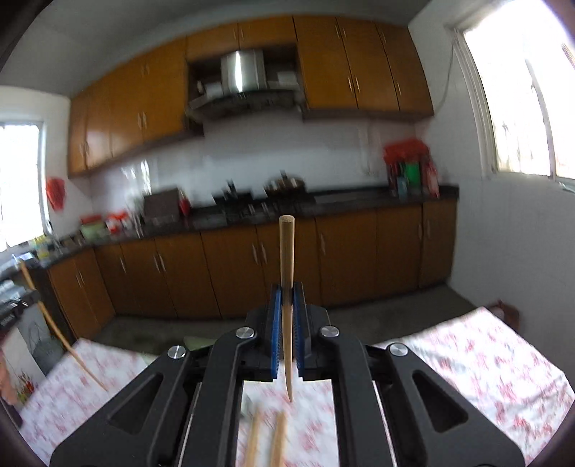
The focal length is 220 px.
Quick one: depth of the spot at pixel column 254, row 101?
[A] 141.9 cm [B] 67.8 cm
[A]
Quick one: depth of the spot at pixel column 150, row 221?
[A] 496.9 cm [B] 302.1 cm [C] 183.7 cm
[C]
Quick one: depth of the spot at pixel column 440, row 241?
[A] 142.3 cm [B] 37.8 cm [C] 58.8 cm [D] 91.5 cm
[A]
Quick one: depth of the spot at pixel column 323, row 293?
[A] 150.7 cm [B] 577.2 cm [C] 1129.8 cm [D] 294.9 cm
[A]
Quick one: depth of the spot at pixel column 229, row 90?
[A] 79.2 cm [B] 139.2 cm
[B]
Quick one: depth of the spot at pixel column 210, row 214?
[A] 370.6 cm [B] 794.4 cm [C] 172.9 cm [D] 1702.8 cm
[C]
